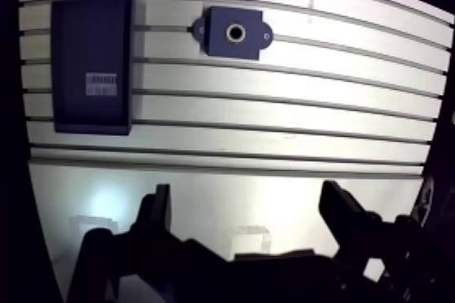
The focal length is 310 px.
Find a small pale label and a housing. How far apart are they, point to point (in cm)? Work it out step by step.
Small pale label: pixel (100, 83), depth: about 46.1 cm
Housing: pixel (235, 32), depth: about 42.3 cm
Gap across the image: about 21.4 cm
Depth gap = 46.1 - 42.3 = 3.8 cm
Straight-line distance = sqrt(gap across the image^2 + depth gap^2) = sqrt(21.4^2 + 3.8^2) = 21.7 cm
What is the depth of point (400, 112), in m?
0.493
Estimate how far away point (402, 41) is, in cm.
43.4
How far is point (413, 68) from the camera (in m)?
0.453
